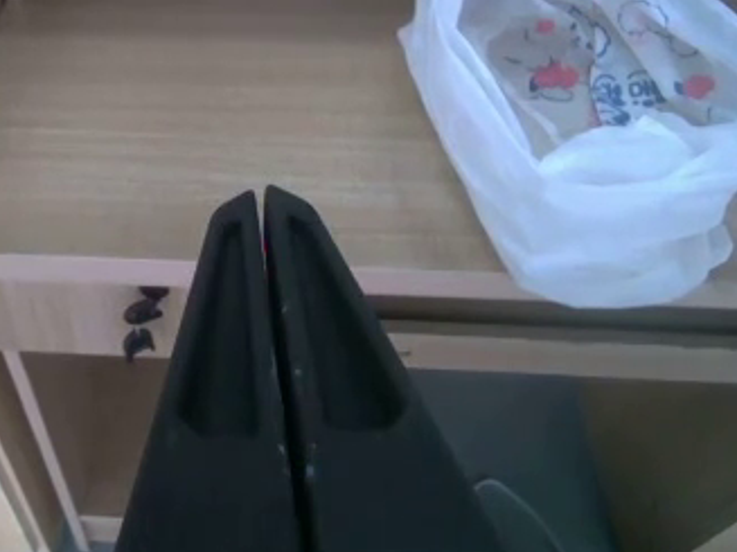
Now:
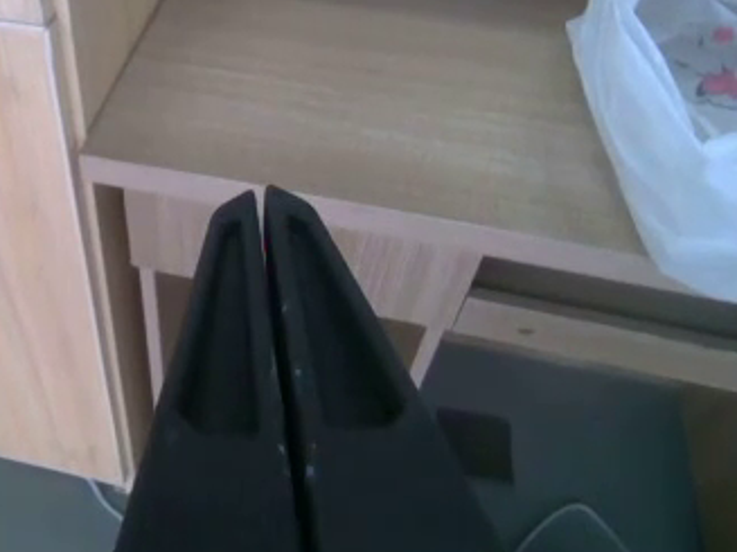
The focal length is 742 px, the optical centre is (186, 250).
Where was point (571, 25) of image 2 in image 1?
[402, 34]
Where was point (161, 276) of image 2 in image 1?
[27, 355]
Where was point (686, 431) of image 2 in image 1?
[574, 391]
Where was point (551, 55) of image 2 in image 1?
[389, 65]
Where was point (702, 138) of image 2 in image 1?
[538, 154]
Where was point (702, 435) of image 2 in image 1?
[588, 394]
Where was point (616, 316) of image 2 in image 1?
[488, 324]
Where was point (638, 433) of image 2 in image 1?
[532, 401]
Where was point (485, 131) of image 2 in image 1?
[333, 159]
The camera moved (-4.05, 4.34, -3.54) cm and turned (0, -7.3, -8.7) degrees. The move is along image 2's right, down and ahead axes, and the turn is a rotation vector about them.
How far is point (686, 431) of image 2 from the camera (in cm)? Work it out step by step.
In image 1: (574, 391)
Lens distortion: small
With the camera's turn undone = (574, 391) rotated by (0, 7.3, 8.7) degrees = (674, 471)
Shift in y = 471 - 431 = 40 px
Pixels from centre = 471 - 250 = 221 px
Depth = (focal length * move down - pixels from centre * move ahead) / shift = (742 * 4.34 - 221 * (-3.54)) / 40 = (3220.28 - (-782.34)) / 40 = 4002.62 / 40 = 100.1 cm
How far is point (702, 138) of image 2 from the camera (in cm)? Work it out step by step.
In image 1: (538, 154)
Lens distortion: small
With the camera's turn undone = (538, 154) rotated by (0, 7.3, 8.7) degrees = (673, 213)
Shift in y = 213 - 138 = 75 px
Pixels from centre = 213 - 250 = -37 px
Depth = (focal length * move down - pixels from centre * move ahead) / shift = (742 * 4.34 - (-37) * (-3.54)) / 75 = (3220.28 - 130.98) / 75 = 3089.3 / 75 = 41.2 cm
